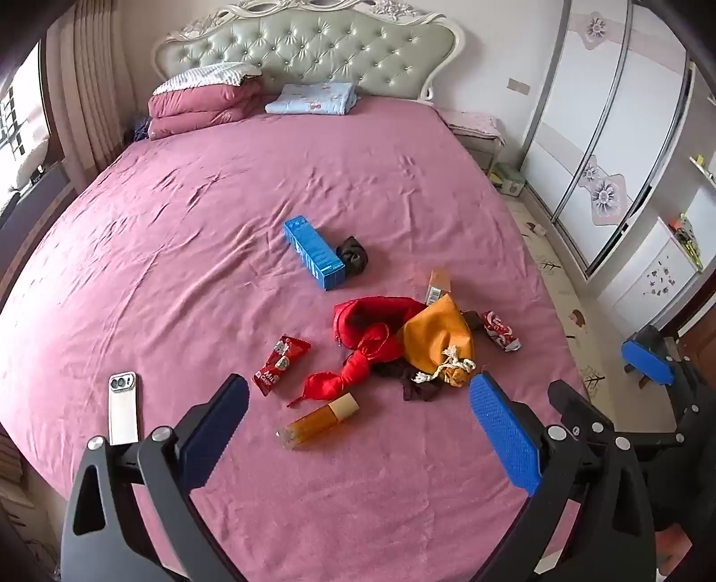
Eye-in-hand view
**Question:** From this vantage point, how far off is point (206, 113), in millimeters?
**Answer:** Maybe 1044 millimeters.

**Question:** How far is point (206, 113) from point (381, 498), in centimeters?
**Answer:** Around 167.7 centimeters.

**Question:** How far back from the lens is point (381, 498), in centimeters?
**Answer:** Its depth is about 30.0 centimeters.

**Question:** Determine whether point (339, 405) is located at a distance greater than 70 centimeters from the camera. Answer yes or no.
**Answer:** no

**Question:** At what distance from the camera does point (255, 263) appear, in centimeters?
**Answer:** Close to 53.2 centimeters.

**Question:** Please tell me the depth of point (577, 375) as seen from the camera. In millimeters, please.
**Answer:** Point (577, 375) sits about 436 millimeters away.

